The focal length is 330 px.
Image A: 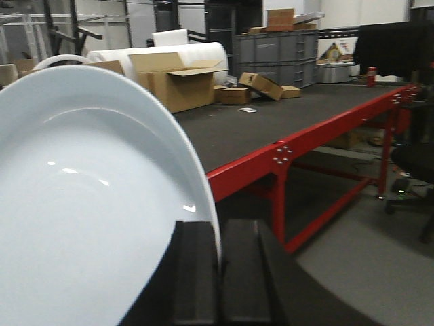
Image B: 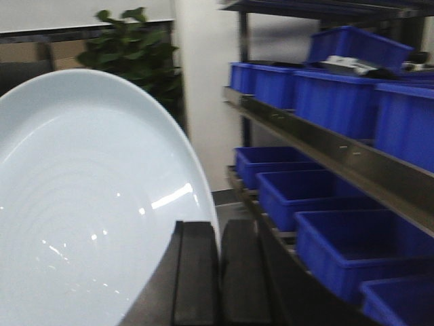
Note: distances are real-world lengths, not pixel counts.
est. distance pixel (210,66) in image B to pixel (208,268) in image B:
2138 millimetres.
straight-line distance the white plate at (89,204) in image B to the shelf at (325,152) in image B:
855 millimetres.
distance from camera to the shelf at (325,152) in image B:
957 millimetres.
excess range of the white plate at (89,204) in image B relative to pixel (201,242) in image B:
98 millimetres.
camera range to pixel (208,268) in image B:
84 millimetres.
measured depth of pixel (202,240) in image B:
94 millimetres.
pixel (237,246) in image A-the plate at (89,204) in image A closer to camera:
Pixel (237,246) in image A.
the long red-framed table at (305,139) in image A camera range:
1058 millimetres.
